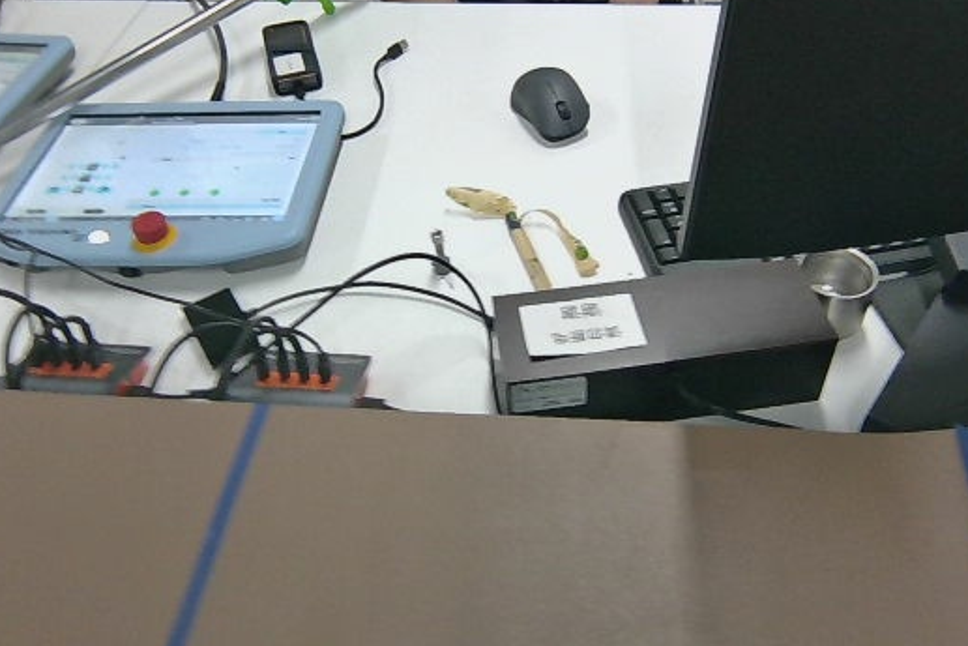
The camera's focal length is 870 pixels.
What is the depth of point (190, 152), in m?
0.822
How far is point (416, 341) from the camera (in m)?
0.684
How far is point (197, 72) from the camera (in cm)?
97.5
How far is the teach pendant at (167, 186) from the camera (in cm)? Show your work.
Physical span ≈ 29.8 cm
Opposite edges: (8, 186), (328, 186)
Span in the image = 328 - 8 = 320 px
Depth = focal length × physical span / span in the image = 870 × 29.8 / 320 = 81.0 cm
